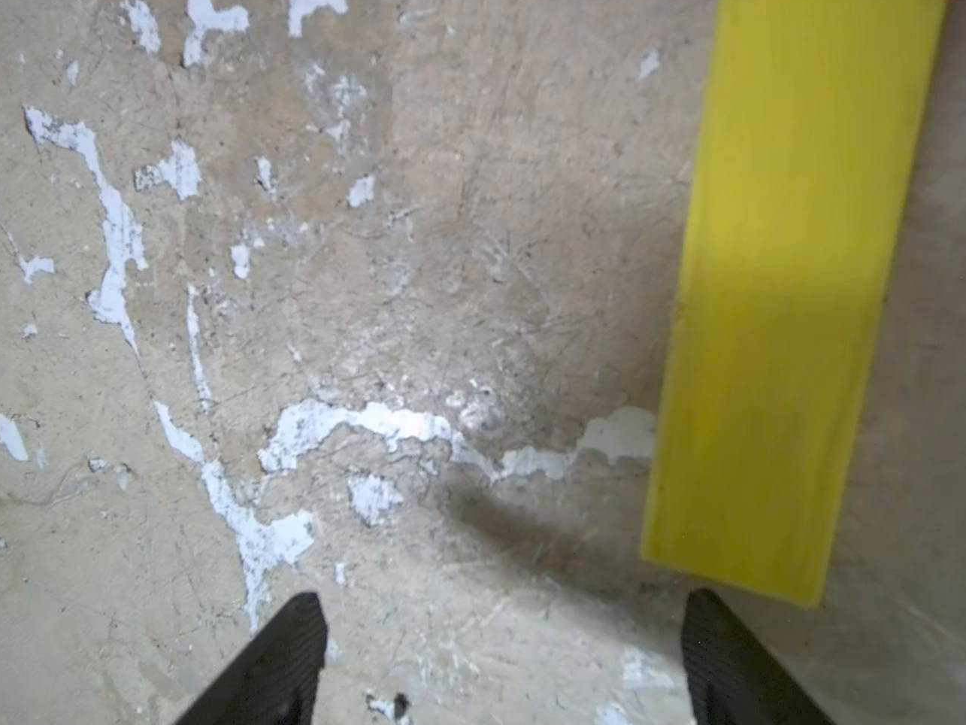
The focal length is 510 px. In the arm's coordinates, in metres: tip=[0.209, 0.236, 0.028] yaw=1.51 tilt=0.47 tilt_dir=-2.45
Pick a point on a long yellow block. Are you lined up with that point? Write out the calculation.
Long yellow block: at (786, 273)
Spot straight below the gripper: (531, 559)
Gap right in the image ≈ 0.043 m
Gap up in the image ≈ 0.062 m
Image right, in the arm's axes = (cos(yaw), sin(yaw)) = (cos(1.51), sin(1.51)) = (0.061, 0.998)
Image up, in the arm's axes = (-sin(yaw), cos(yaw)) = (-0.998, 0.061)
Move = gap right · image right + gap up · image up = 0.043 · (0.061, 0.998) + 0.062 · (-0.998, 0.061) = (-0.059, 0.047) m
New position = tip + move = (0.209, 0.236) + (-0.059, 0.047) = (0.150, 0.283) m
Length of the move = √((-0.059)² + 0.047²) = 0.075 m
Lined up (within 0.02 m)? 0.075 ≥ 0.02, so no
